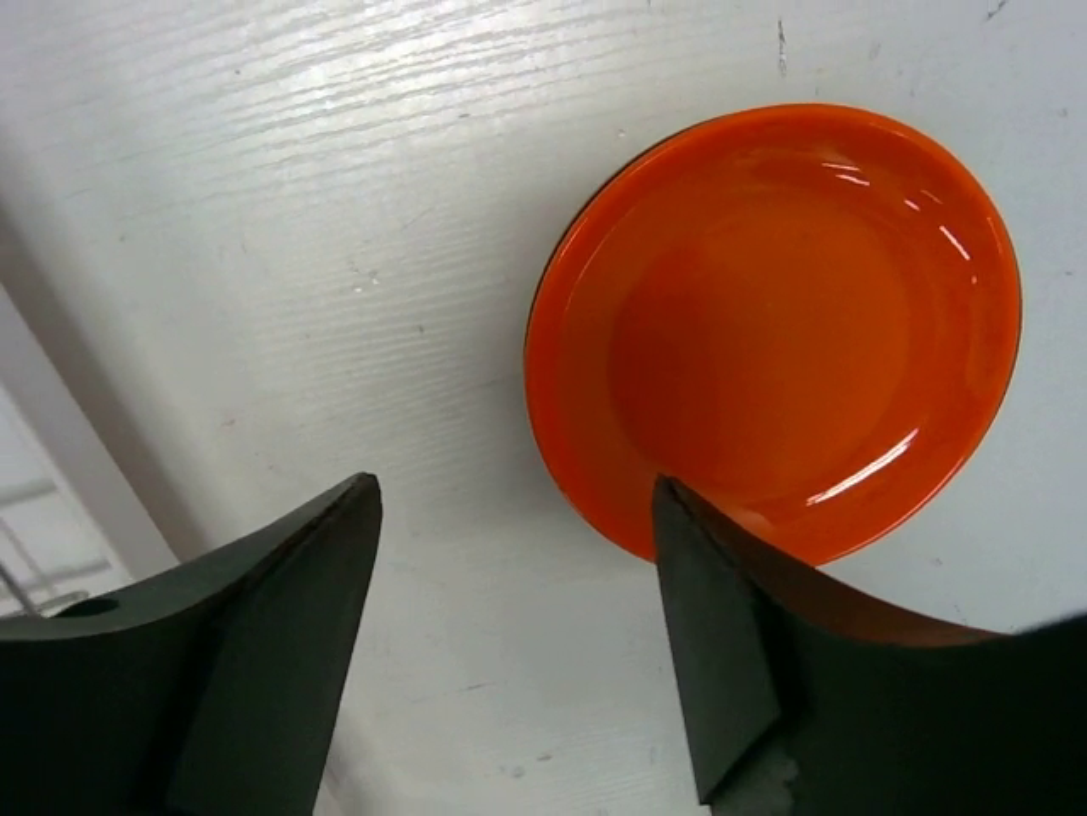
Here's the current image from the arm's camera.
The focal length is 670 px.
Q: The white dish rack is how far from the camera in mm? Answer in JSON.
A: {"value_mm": 239}
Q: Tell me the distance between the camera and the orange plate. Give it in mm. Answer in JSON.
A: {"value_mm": 219}
